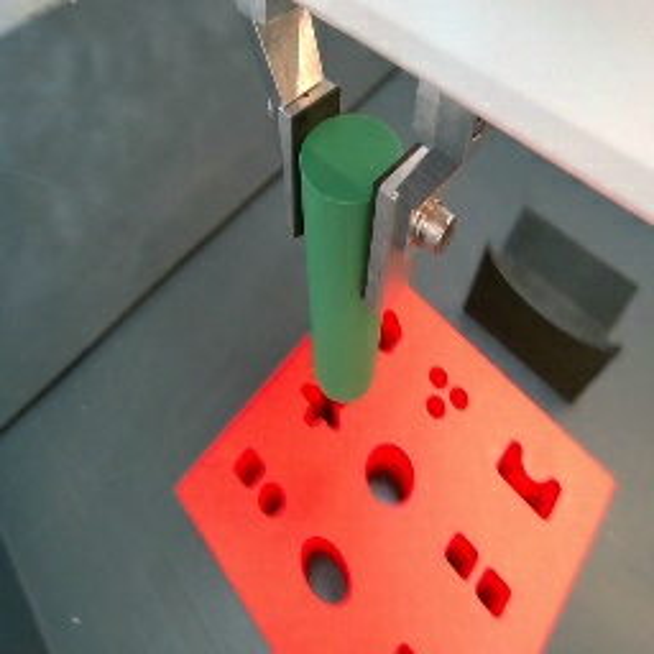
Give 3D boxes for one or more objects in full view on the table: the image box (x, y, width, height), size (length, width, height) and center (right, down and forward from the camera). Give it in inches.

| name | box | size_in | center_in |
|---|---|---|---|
| black curved block | [465, 212, 171, 189] | [4.6, 4.5, 2.5] | [8.5, -1.1, 15.1] |

